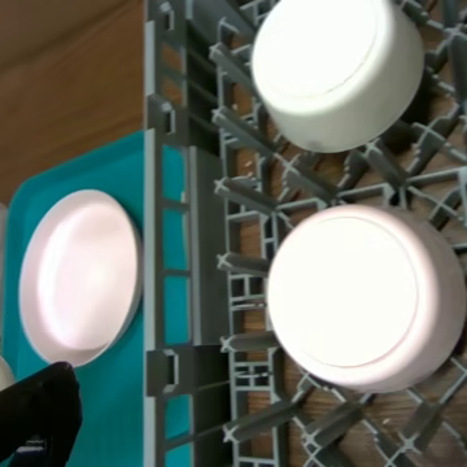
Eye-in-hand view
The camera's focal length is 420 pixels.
Input: How much jaw opening does the white bowl seen at 366,284 require? In inches, please.
Output: 4.3 inches
